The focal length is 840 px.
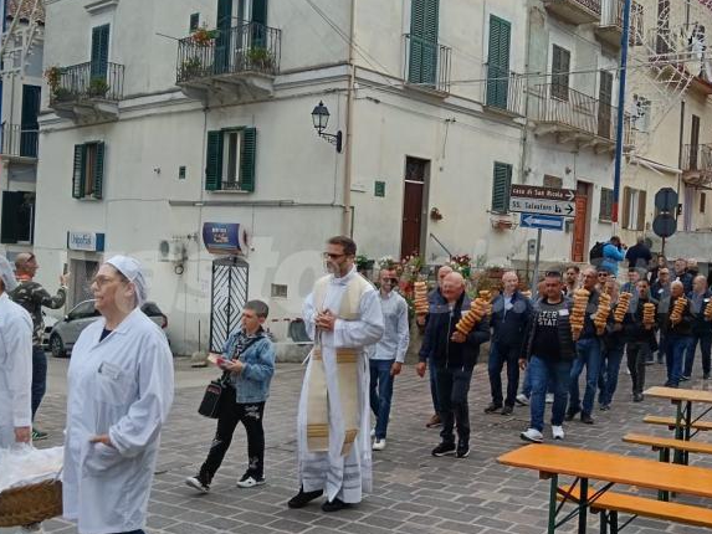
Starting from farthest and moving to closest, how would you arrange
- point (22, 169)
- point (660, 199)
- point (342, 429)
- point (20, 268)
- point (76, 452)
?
point (22, 169) → point (660, 199) → point (20, 268) → point (342, 429) → point (76, 452)

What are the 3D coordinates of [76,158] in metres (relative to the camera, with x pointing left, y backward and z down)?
(7.89, -24.07, -3.07)

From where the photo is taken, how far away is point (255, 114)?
18.6m

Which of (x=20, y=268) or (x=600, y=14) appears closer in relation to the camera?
(x=20, y=268)

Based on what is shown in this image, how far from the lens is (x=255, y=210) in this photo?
61.1ft

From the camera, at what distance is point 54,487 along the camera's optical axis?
15.0 feet

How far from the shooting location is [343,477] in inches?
246

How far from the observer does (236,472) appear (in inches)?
290

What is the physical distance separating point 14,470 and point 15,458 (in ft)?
0.28

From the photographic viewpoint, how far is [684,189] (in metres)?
31.3

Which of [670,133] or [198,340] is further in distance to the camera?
[670,133]

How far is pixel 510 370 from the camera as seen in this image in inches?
414

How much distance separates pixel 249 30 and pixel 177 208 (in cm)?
480

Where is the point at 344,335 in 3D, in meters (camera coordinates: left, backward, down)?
(0.08, -6.22, 0.51)

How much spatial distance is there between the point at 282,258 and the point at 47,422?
343 inches

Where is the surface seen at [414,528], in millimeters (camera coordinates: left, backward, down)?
(-406, -5860, 1817)

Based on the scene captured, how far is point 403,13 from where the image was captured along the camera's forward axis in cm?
1748

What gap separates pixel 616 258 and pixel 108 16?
14545 millimetres

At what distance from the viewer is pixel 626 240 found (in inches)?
1044

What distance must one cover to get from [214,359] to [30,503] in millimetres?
2185

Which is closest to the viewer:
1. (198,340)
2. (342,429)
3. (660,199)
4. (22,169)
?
(342,429)

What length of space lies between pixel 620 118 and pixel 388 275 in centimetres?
1414

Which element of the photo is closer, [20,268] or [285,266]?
[20,268]
